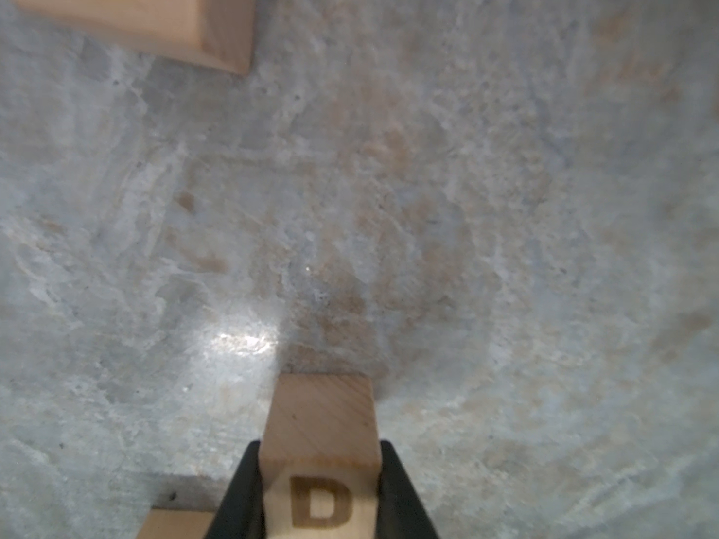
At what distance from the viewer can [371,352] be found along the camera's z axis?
0.10 metres

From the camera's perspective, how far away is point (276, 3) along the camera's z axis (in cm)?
7.1

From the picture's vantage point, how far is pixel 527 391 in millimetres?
111

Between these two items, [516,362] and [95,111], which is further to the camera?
[516,362]

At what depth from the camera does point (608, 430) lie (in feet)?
0.39

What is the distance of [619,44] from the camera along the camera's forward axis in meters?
0.08

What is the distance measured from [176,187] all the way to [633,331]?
136 mm

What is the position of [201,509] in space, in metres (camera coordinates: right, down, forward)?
(-0.064, 0.090, 0.126)

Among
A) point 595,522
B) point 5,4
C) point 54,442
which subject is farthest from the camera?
point 595,522

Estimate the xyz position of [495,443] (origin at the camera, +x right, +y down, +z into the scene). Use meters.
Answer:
(0.047, 0.057, 0.118)

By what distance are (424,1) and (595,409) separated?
0.404 feet

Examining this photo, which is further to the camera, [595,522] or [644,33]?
[595,522]

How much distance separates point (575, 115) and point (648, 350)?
0.235ft

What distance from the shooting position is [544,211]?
90 mm

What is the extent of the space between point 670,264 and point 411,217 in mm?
72

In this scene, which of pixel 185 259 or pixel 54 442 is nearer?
pixel 185 259

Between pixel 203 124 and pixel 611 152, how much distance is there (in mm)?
101

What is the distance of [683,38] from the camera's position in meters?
0.08

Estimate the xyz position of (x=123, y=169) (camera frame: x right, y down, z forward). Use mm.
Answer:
(-62, -24, 81)

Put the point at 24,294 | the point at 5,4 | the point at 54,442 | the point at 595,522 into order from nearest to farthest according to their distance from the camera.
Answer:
the point at 5,4 → the point at 24,294 → the point at 54,442 → the point at 595,522

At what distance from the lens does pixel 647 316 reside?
4.05 inches

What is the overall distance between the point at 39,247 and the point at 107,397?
51mm

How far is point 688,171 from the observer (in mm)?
89
